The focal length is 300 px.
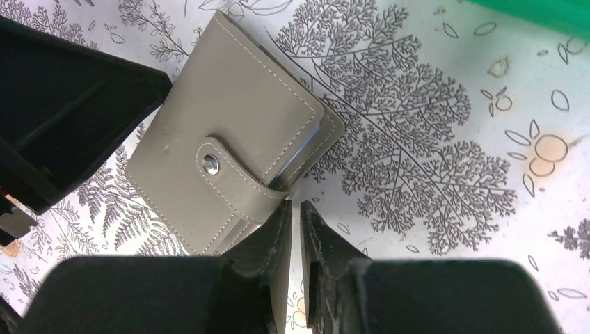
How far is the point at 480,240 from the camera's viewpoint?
129 millimetres

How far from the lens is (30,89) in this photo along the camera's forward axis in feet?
0.348

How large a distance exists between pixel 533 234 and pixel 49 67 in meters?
0.199

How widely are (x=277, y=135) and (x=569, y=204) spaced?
0.391 ft

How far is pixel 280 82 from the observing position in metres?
0.126

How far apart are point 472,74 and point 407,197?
0.187ft

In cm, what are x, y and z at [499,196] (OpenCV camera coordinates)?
(8.3, 1.1, 12.4)

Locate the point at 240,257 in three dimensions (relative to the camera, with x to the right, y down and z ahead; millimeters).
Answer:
(-15, 23, 80)

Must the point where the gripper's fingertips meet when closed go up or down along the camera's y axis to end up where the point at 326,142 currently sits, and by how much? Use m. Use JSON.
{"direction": "up", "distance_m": 0.031}

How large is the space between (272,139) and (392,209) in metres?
0.064

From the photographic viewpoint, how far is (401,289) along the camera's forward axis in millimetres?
32

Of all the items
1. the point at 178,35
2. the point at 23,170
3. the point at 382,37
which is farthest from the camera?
the point at 178,35

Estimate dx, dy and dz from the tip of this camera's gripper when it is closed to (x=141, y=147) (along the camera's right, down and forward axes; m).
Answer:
(-0.083, -0.031, 0.010)

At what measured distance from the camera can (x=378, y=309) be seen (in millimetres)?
33

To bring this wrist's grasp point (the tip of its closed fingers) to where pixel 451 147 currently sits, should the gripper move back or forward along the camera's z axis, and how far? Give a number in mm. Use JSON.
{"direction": "back", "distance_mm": 23}

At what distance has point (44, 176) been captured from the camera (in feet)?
0.347

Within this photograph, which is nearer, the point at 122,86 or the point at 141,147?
the point at 122,86

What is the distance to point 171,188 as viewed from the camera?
15.7cm

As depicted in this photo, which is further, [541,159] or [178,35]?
[178,35]

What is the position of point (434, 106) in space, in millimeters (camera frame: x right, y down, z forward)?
(57, -27, 125)

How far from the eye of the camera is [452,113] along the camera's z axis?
0.406 ft

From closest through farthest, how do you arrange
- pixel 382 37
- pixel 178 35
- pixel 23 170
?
1. pixel 23 170
2. pixel 382 37
3. pixel 178 35

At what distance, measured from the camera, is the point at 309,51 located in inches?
5.44

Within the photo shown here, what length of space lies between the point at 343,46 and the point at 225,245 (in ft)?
0.366

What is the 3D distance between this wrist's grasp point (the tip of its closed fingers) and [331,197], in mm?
18

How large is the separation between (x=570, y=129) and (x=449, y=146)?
4.1 cm
